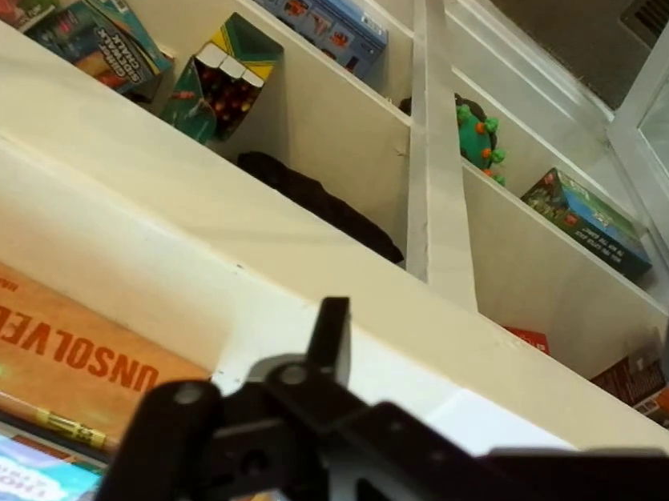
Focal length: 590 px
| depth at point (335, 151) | 66 centimetres. |
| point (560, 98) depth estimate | 119 centimetres. |
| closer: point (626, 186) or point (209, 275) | Point (209, 275). |
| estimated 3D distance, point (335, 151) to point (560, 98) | 74 centimetres. |
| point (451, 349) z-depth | 31 centimetres. |
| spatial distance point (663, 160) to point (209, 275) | 105 centimetres. |
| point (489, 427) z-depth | 31 centimetres. |
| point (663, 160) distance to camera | 105 centimetres. |
